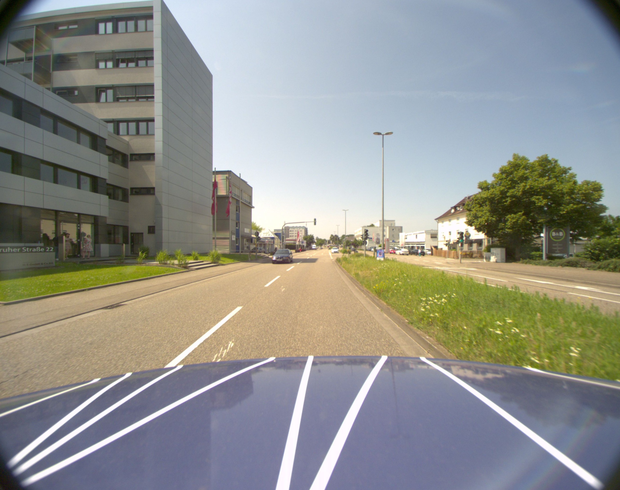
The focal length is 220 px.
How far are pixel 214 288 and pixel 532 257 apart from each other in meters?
27.2

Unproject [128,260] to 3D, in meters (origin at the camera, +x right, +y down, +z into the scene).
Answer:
(-14.02, 0.99, 16.67)

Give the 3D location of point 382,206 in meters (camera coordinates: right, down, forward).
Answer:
(5.46, -3.14, 16.74)

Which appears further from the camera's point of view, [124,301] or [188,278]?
[188,278]

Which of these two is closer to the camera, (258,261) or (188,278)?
(188,278)

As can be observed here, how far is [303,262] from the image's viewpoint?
23301 mm

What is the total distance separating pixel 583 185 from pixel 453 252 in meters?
25.2

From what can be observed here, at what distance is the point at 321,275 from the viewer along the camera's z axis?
12.1 metres

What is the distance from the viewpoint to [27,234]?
13231 mm

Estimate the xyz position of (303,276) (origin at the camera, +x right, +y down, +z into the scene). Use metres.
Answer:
(-0.41, 1.62, 12.07)

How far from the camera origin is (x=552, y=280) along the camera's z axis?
11935 mm

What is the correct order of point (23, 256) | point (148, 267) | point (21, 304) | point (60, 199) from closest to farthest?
point (21, 304) < point (23, 256) < point (148, 267) < point (60, 199)

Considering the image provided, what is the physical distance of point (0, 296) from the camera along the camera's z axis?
21.2 ft

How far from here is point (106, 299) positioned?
22.9ft

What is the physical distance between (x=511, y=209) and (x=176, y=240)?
107 ft

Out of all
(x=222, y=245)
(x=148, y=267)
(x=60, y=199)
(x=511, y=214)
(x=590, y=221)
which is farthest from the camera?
(x=222, y=245)

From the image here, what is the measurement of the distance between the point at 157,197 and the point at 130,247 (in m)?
5.67

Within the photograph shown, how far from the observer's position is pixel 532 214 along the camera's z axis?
20.0 metres

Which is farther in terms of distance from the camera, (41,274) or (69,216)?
(69,216)

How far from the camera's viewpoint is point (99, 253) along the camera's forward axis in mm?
17407

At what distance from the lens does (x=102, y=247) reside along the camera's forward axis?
17.5 meters

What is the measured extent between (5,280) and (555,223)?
3401 centimetres

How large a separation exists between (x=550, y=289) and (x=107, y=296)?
1721cm
